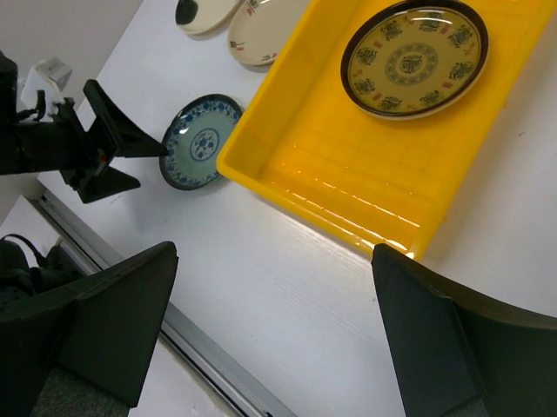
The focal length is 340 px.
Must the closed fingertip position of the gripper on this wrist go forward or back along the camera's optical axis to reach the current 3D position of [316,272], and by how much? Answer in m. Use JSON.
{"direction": "forward", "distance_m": 0.218}

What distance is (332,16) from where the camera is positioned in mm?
424

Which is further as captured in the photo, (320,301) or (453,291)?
(320,301)

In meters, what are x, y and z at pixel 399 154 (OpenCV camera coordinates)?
(0.121, -0.055, 0.365)

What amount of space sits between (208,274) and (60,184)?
0.417 m

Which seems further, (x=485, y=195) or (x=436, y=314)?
(x=485, y=195)

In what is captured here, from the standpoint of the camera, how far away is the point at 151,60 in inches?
24.95

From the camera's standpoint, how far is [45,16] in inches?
24.04

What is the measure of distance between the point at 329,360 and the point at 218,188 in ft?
0.841

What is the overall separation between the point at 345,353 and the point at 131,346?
265 millimetres

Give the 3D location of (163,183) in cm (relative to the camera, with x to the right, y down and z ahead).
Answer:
(-18.6, -3.4, 51.6)

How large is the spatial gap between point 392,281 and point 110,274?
9.2 centimetres

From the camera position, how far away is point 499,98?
0.916 ft

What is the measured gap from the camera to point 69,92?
68.4 centimetres

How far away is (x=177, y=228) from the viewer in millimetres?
475

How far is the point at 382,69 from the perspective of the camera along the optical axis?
0.391 m

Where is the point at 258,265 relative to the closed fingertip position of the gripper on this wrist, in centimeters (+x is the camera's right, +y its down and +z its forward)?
(-2.6, 5.1, 25.2)

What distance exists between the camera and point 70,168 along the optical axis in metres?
0.401

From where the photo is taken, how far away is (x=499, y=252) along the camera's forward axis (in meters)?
0.299

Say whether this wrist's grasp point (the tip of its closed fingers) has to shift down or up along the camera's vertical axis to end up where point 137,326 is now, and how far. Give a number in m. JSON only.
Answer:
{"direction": "down", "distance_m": 0.020}

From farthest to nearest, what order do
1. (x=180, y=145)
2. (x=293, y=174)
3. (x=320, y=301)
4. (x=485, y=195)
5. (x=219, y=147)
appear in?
(x=180, y=145) → (x=219, y=147) → (x=293, y=174) → (x=320, y=301) → (x=485, y=195)

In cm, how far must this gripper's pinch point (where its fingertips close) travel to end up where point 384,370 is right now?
22.9

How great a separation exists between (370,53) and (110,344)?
0.406 metres

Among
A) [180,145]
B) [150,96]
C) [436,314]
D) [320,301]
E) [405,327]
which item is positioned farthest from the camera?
[150,96]

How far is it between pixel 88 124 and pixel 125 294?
0.683 m

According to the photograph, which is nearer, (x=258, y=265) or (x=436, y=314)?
(x=436, y=314)

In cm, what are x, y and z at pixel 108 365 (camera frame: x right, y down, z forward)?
(-4.9, 4.4, 9.3)
